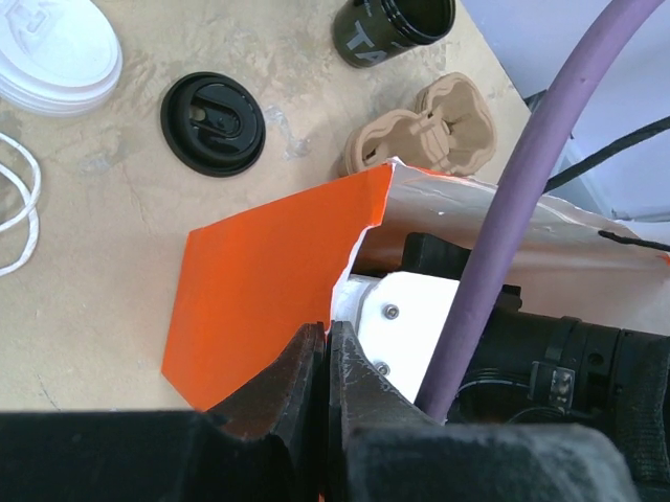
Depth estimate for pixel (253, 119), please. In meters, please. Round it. Pixel (253, 119) sits about 0.39m away.
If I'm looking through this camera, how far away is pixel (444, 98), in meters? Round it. 0.49m or so.
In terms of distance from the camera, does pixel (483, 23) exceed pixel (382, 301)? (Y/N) Y
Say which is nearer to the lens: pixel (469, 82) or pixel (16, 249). It looks like pixel (16, 249) is nearer.
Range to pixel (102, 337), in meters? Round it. 0.33m from the camera.
